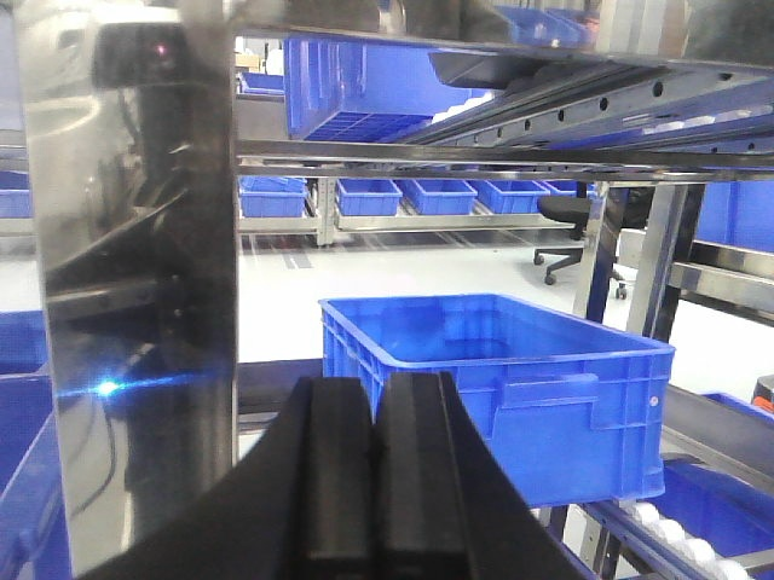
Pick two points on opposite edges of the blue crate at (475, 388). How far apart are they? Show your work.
Actual size ≈ 43.9 cm
Opposite edges: (325, 344), (658, 442)
Apparent size = √((658 - 325)² + (442 - 344)²) = 347 px
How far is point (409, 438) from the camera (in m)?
0.095
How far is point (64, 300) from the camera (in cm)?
12.7
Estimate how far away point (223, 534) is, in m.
0.071
